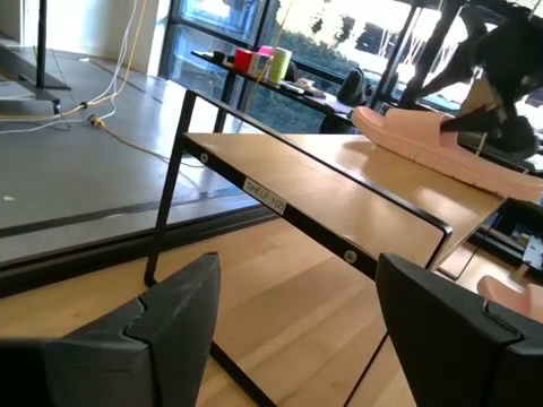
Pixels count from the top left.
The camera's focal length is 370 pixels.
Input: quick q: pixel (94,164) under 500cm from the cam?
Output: yep
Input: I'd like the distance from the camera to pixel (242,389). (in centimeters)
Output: around 26.5cm
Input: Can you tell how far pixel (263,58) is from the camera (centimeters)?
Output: around 248.8cm
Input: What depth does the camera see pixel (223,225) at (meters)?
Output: around 0.455m
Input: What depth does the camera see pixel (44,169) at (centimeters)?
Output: around 214.7cm
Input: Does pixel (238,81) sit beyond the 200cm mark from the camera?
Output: yep
